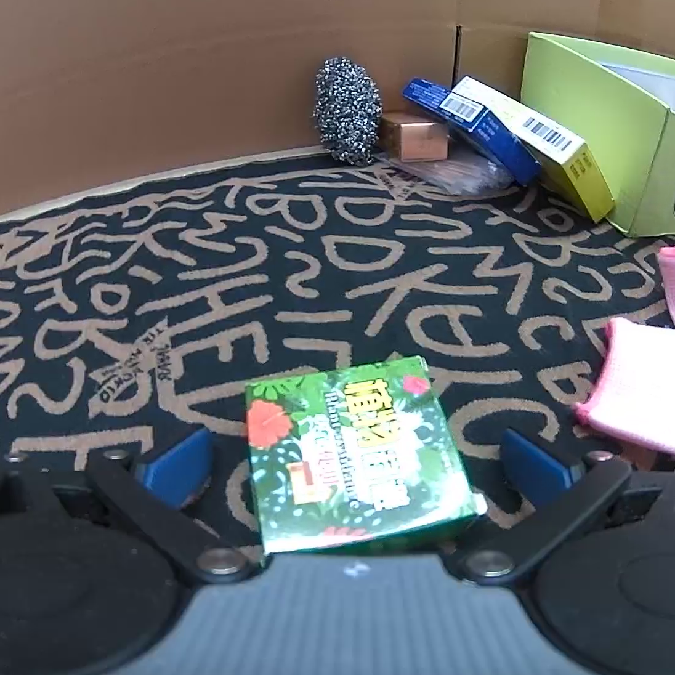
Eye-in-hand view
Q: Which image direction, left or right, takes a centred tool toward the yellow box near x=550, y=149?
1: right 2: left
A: 1
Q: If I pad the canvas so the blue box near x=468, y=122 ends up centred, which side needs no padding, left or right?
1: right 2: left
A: 2
